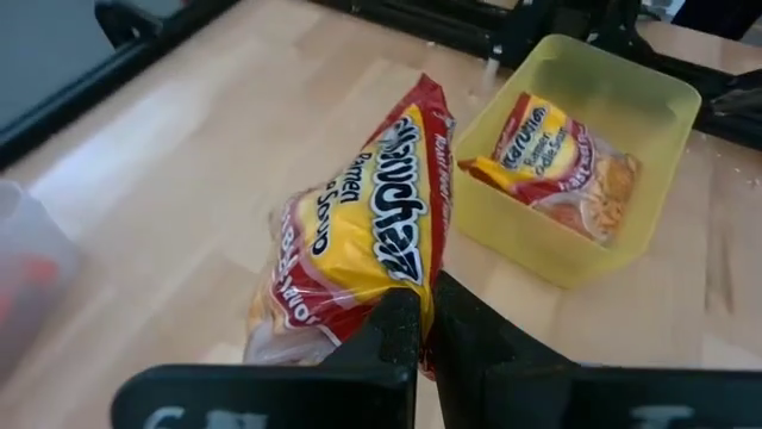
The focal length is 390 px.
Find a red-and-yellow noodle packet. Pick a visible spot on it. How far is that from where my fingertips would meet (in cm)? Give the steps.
Where the fingertips would meet: at (420, 285), depth ~ 11.0 cm
Red-and-yellow noodle packet: at (554, 166), depth ~ 26.8 cm
Ahead = object depth - fingertip depth = 26.8 - 11.0 = 15.8 cm
Right of the fingertips ~ 10.8 cm
Down from the fingertips ~ -5.5 cm
Straight-line distance = sqrt(ahead**2 + right**2 + down**2) = sqrt(15.8**2 + 10.8**2 + (-5.5)**2) = 19.9 cm
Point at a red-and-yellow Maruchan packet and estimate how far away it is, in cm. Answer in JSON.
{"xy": [363, 224], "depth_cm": 11.0}
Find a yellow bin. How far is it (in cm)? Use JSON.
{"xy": [634, 103], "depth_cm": 31.2}
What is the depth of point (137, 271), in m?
0.268
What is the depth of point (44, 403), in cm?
22.1
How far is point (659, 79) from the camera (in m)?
0.289
